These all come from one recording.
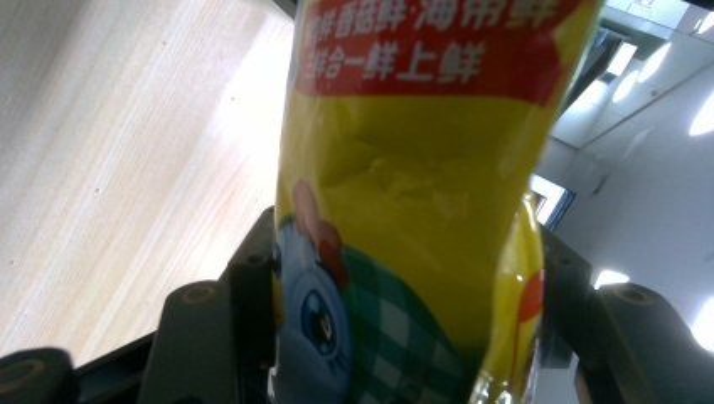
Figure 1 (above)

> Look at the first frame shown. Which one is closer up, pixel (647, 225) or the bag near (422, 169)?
the bag near (422, 169)
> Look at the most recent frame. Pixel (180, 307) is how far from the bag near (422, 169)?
4.9 centimetres
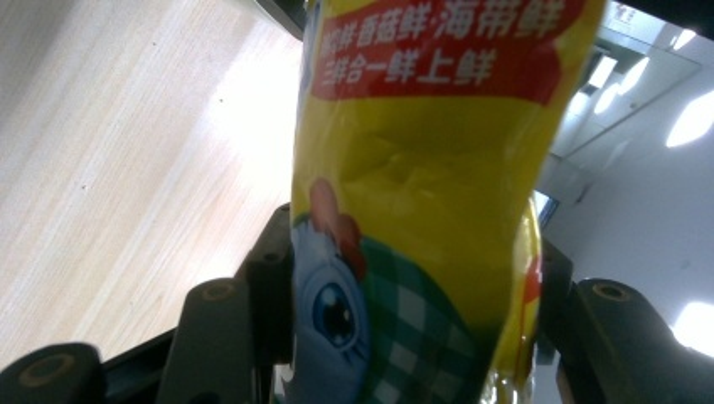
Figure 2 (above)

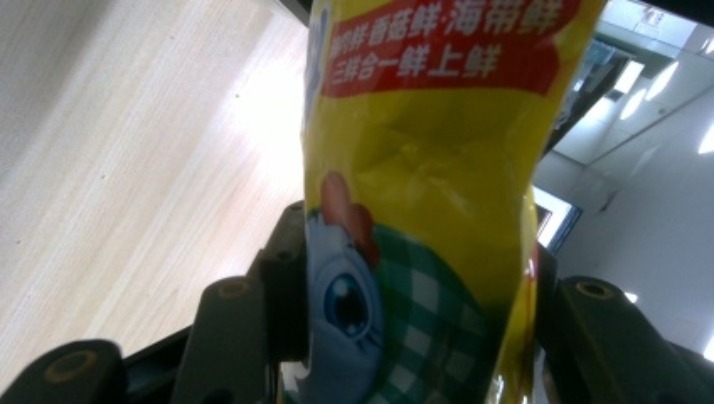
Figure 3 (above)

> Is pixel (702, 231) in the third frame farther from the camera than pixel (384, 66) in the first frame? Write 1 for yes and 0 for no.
1
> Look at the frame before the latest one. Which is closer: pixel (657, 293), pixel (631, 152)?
pixel (657, 293)
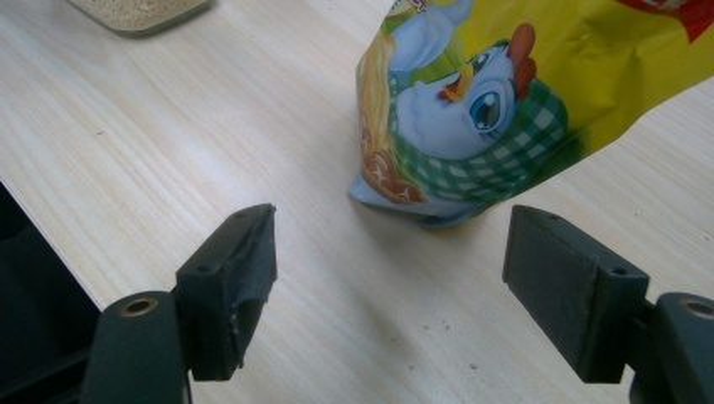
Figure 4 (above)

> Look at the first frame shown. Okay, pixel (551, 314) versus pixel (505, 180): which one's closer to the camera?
pixel (505, 180)
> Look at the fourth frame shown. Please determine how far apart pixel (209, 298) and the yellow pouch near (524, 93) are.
8.0 centimetres
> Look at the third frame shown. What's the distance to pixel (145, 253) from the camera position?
25.3 centimetres
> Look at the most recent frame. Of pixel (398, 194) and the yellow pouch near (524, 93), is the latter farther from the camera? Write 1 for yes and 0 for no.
0
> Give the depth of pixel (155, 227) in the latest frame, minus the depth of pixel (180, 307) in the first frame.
7.9 centimetres
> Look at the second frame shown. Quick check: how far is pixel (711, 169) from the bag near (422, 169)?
343.0 centimetres
